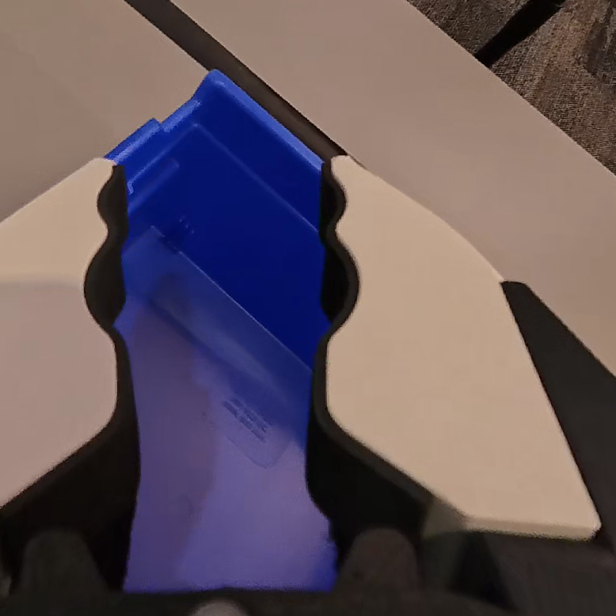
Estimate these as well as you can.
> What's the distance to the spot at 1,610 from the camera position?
5.5 cm.
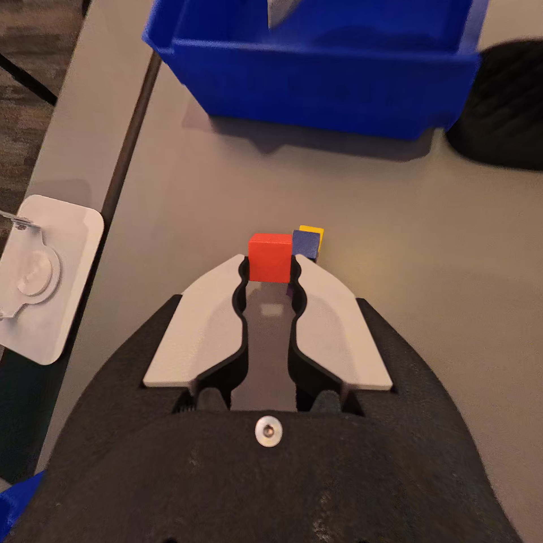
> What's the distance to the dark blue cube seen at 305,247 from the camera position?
21.2 cm.
